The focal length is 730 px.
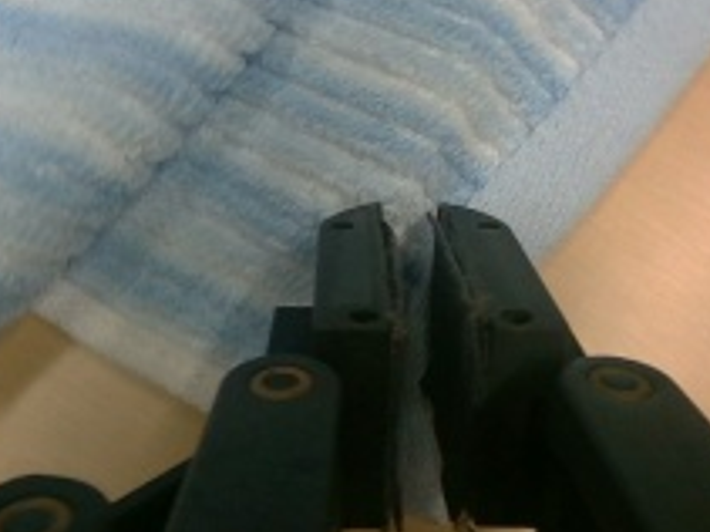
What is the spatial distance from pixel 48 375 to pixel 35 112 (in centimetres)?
4.5

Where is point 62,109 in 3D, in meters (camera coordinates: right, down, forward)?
(-0.050, -0.027, 0.122)

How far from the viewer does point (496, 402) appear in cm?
8.0

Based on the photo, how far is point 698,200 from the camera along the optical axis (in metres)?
0.13

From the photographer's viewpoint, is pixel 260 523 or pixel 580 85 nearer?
pixel 260 523

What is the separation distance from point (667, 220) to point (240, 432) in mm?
91

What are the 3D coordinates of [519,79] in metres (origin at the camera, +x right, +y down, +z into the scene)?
(0.027, -0.030, 0.117)

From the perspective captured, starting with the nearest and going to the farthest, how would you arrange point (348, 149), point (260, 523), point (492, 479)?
point (260, 523) → point (492, 479) → point (348, 149)

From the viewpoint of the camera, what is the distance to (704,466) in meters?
0.06

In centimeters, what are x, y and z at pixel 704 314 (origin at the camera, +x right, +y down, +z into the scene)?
(5.9, 0.8, 12.4)

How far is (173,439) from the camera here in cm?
10.5

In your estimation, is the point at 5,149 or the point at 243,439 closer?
the point at 243,439

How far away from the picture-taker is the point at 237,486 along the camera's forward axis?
61 mm

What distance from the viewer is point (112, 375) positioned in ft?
0.35

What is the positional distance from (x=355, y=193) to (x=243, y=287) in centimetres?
2.3

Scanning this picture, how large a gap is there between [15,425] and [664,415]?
0.09 metres

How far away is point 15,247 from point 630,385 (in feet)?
0.32

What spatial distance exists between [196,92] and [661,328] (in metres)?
0.09

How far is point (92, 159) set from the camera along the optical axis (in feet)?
0.40

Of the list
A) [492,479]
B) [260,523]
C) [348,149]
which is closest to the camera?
[260,523]

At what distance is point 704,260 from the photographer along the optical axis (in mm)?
125

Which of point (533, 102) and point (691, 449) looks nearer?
point (691, 449)

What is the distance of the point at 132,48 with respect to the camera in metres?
0.12
